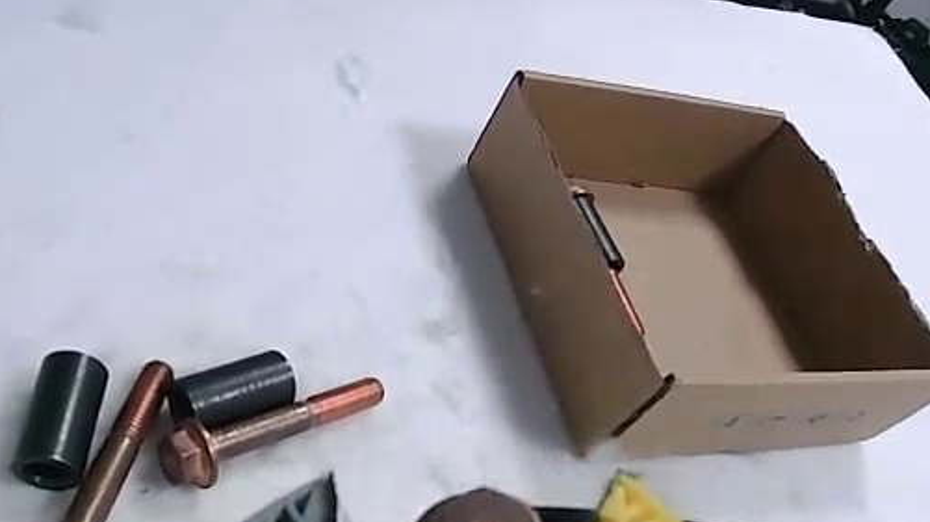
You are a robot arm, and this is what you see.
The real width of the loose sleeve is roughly 1.7 cm.
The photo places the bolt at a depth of 21.4 cm.
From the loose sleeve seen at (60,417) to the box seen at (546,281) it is 17.3 cm.
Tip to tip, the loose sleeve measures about 3.8 cm.
